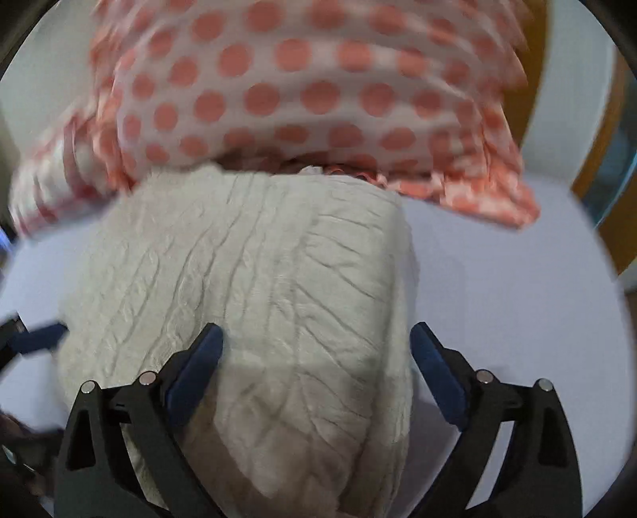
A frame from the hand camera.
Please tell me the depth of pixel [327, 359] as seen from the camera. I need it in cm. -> 9.3 cm
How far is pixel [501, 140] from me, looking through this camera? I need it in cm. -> 19.5 cm
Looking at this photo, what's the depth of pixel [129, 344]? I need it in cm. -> 9.8 cm
